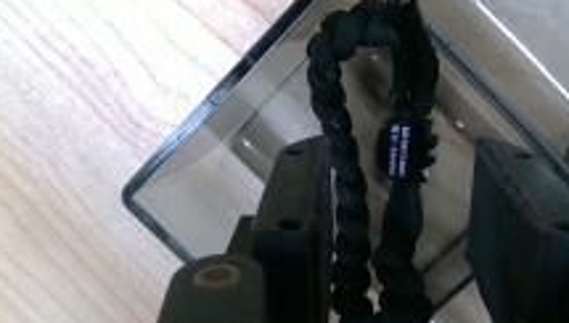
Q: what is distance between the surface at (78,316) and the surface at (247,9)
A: approximately 98mm
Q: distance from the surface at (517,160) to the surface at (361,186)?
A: approximately 35mm
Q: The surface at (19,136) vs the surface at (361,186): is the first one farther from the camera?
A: yes
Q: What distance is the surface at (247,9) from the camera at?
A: approximately 142mm
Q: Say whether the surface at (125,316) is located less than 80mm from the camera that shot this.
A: no
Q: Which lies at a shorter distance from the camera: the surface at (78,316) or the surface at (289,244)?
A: the surface at (289,244)
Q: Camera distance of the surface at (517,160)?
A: approximately 91mm
